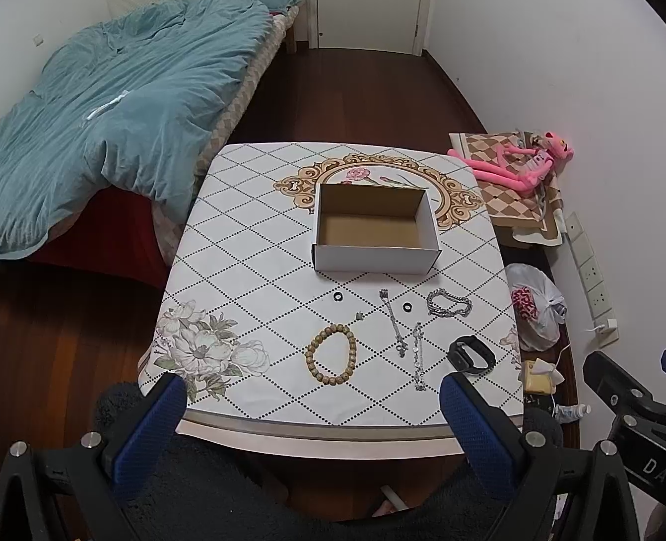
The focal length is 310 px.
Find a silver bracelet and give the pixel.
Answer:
(448,303)

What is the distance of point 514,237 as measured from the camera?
0.85 metres

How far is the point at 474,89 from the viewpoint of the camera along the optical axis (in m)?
1.39

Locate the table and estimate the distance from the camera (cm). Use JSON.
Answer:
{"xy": [231, 266], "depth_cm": 46.8}

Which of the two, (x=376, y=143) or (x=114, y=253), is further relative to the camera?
(x=376, y=143)

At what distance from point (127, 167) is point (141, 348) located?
629mm

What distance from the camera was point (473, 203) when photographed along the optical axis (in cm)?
56.1

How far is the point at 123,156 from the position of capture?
1.406ft

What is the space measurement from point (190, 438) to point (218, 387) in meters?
0.08

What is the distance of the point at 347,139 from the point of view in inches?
53.40

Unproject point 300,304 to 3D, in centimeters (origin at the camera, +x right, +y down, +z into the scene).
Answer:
(-4.7, 5.0, 44.0)

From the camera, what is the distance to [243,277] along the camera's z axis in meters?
0.46

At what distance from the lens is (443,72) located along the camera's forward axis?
175.7 cm

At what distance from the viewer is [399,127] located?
4.712 ft

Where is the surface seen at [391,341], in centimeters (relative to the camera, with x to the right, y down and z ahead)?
(8.4, 10.0, 41.7)

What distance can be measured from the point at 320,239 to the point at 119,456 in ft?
1.49

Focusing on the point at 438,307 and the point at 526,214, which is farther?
the point at 526,214

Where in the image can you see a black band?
(472, 355)

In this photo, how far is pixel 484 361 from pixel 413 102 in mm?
1676

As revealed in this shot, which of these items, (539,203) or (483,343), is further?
(539,203)

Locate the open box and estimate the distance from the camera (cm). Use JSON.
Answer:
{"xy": [376, 235], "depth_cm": 50.5}
